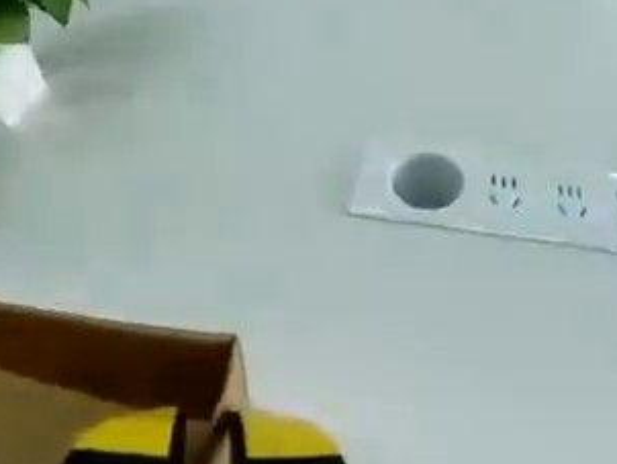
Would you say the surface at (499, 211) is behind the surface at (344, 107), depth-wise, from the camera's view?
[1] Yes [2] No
[2]
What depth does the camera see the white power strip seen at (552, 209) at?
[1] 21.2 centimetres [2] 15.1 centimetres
[1]
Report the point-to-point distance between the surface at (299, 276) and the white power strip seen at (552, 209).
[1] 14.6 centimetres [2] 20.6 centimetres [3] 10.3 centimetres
[1]
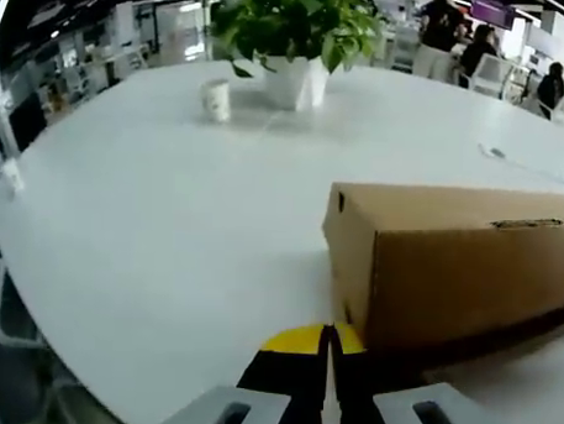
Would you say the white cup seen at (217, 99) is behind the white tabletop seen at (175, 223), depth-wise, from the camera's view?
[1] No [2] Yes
[2]
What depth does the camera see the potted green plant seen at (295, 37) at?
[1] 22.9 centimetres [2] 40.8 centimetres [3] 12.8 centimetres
[2]
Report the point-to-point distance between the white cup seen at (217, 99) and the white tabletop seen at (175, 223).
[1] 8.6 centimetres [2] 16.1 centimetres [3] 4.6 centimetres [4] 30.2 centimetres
[4]
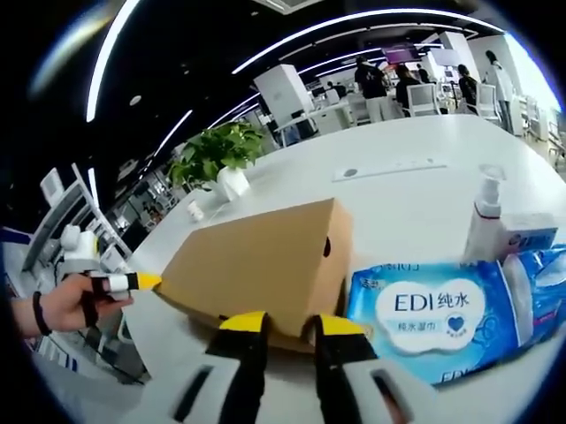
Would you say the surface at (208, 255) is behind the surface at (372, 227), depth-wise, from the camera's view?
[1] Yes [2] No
[2]
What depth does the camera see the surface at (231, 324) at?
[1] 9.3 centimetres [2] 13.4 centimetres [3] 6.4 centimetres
[1]
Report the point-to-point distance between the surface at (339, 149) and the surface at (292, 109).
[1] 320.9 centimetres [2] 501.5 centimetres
[2]
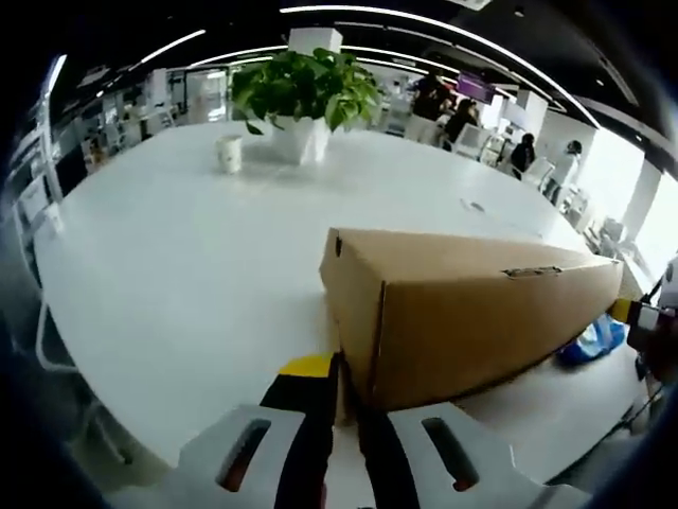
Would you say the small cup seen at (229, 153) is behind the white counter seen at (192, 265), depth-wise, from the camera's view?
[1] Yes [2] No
[1]
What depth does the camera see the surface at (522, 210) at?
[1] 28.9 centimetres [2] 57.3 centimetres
[2]
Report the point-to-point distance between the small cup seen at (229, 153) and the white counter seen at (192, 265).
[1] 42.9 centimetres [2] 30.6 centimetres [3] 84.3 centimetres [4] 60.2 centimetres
[2]
